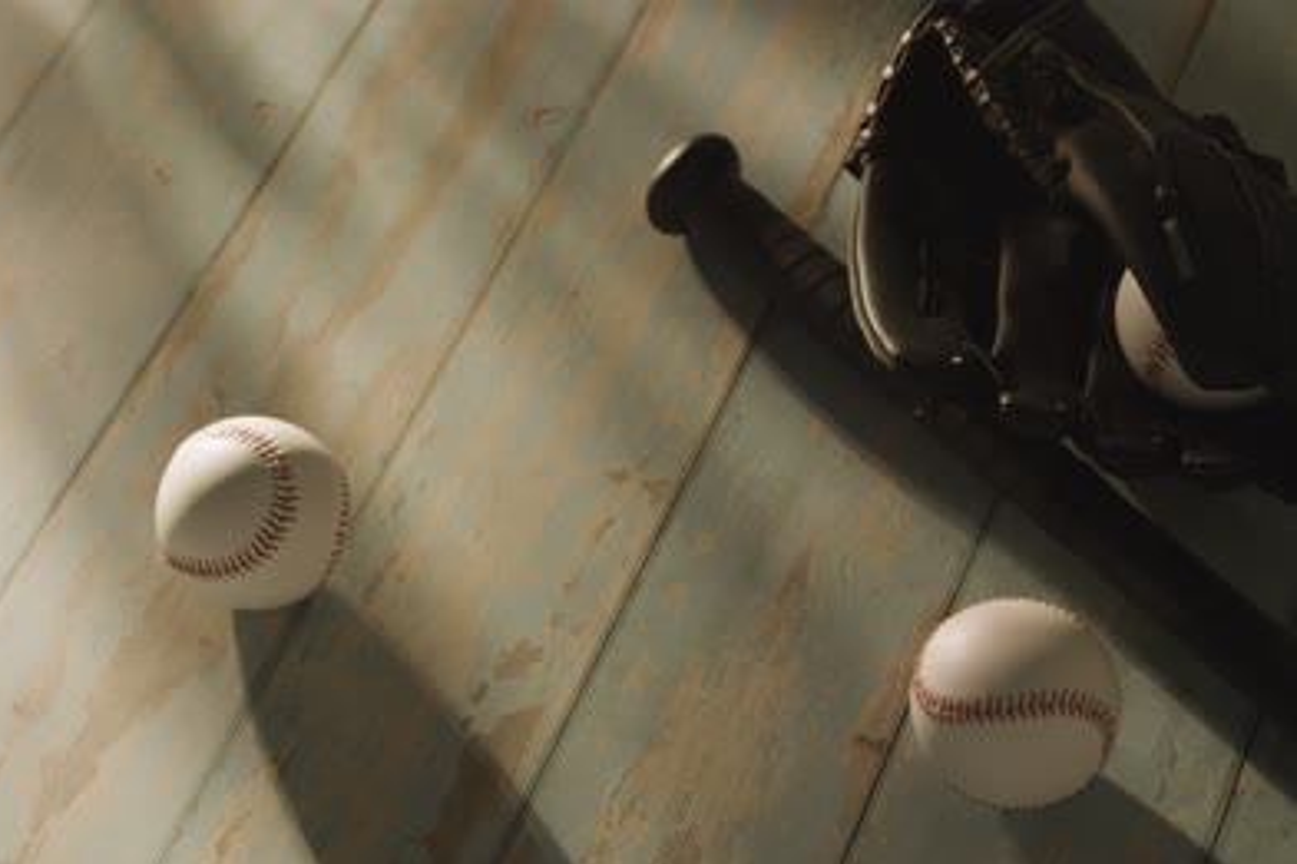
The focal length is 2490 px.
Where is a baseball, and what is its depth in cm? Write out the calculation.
Pixel: (1014, 703)
Edge pixels: (938, 630), (1096, 772)
Size in pixels = √((1096 - 938)² + (772 - 630)²) = 212 px
Physical size ≈ 7.4 cm
Distance from the camera = focal length × physical size / size in pixels = 2490 × 7.4 / 212 = 86.9 cm
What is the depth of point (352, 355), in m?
1.045
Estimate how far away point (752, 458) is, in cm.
99.8
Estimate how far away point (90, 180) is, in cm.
111.0
